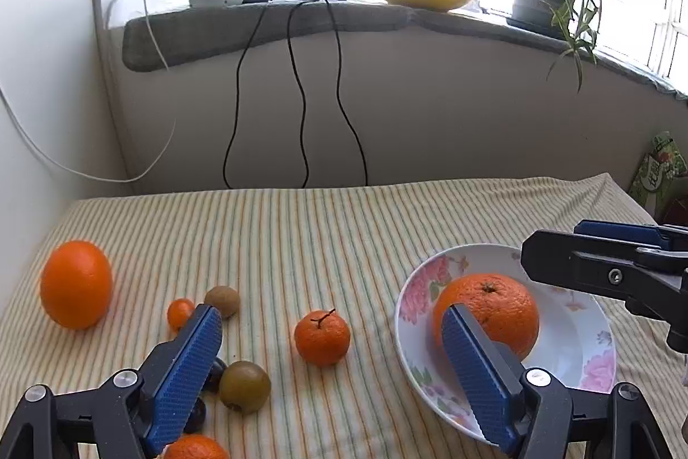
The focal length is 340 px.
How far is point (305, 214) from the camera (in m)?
0.35
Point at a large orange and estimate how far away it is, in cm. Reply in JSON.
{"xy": [75, 279], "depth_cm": 20.2}
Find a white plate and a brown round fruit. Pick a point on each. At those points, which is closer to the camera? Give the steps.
White plate: pixel (576, 348), depth ≈ 20.0 cm
Brown round fruit: pixel (221, 297), depth ≈ 24.0 cm
Compare the depths: 20.0 < 24.0
Closer: white plate
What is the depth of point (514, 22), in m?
0.52
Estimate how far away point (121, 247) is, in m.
0.29
